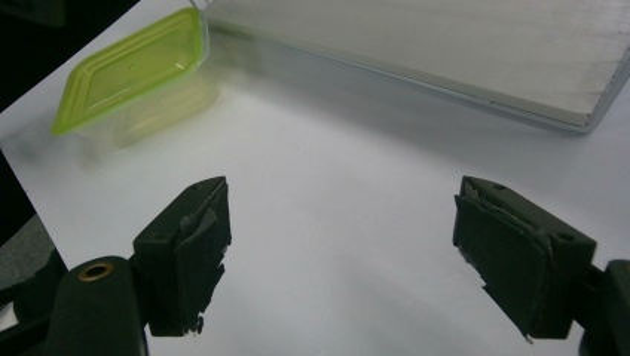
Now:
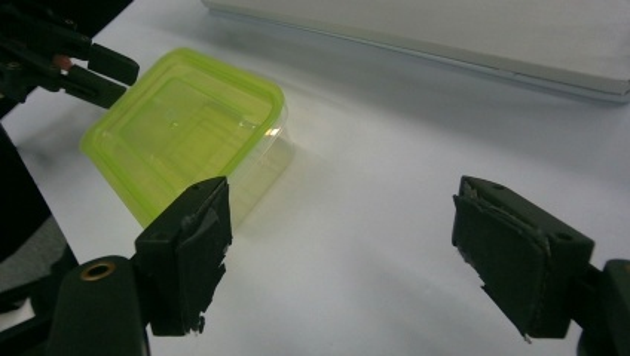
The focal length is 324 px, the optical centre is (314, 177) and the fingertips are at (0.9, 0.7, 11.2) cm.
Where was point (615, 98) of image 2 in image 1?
[577, 129]
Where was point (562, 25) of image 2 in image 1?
[532, 61]
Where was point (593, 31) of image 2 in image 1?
[559, 69]
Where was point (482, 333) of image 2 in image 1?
[459, 341]
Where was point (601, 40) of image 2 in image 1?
[565, 77]
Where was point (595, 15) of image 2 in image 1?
[560, 54]
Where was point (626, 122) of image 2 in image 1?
[585, 150]
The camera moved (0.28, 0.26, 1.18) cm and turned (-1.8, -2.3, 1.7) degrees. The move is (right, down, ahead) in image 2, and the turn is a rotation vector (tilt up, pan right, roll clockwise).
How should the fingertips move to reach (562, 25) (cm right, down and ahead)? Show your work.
In image 1: (532, 61)
Lens distortion: small
With the camera's turn undone = (532, 61) rotated by (1.8, 2.3, -1.7) degrees = (550, 39)
Disparity in y = 39 - 25 = 14 px
Pixels from centre = 39 - 177 = -138 px
Depth = (focal length × move down - pixels from centre × move ahead) / disparity = (324 × 0.26 - (-138) × 1.18) / 14 = (84.24 - (-162.84)) / 14 = 247.08 / 14 = 17.6 cm
Right of the camera = (x - centre x) × depth / focal length = (562 - 314) × 17.6 / 324 = 13.5 cm
Down from the camera = (y - centre y) × depth / focal length = (25 - 177) × 17.6 / 324 = -8.3 cm
From the fingertips = (right, down, depth) - fingertips = (13.5, -8.3, 17.6) - (0.9, 0.7, 11.2) = (12.6, -9.0, 6.4) cm
Between the fingers? no
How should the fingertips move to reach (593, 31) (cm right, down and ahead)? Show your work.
In image 1: (559, 69)
Lens distortion: small, but the point shifts too little to triangulate reliably
Depth ≈ 17.4 cm
Right of the camera = (x - centre x) × depth / focal length = (593 - 314) × 17.4 / 324 = 15.0 cm
Down from the camera = (y - centre y) × depth / focal length = (31 - 177) × 17.4 / 324 = -7.8 cm
From the fingertips = (right, down, depth) - fingertips = (15.0, -7.8, 17.4) - (0.9, 0.7, 11.2) = (14.1, -8.5, 6.2) cm
Between the fingers? no
